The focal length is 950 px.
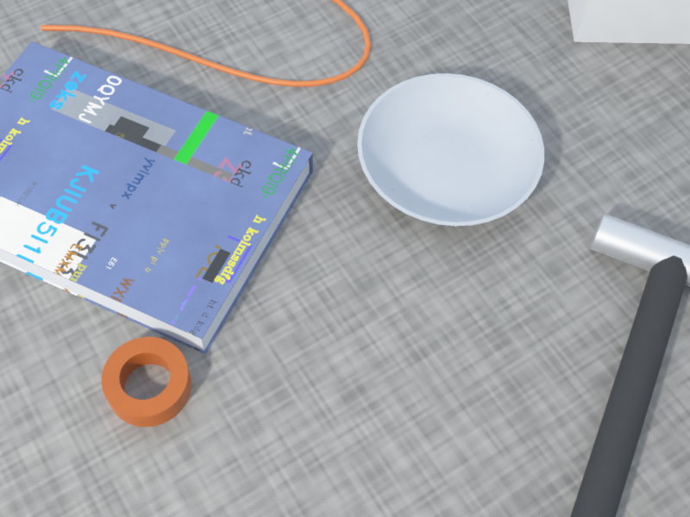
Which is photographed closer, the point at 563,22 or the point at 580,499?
the point at 580,499

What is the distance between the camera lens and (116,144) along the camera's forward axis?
2.220ft

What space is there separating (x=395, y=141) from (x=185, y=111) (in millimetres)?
156

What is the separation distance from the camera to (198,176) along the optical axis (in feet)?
2.182

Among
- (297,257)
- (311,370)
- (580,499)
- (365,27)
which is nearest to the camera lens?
(580,499)

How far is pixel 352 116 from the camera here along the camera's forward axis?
726 millimetres

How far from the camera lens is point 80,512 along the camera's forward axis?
1.881ft

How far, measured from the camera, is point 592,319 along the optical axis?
2.121ft

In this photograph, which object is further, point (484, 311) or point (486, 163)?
point (486, 163)

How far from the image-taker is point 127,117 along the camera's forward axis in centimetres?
68.8

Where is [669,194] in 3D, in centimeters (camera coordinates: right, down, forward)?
(24.0, -4.7, 69.8)

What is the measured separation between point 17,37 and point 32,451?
1.139 ft

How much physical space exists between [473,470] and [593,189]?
0.236 meters

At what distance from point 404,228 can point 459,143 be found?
8.5 centimetres

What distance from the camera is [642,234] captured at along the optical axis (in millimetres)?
650

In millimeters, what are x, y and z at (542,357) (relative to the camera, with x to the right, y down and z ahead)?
(132, 66, 632)

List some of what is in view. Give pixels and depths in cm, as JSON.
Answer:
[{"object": "book", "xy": [136, 195], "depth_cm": 65.6}]

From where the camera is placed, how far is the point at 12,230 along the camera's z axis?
0.640m
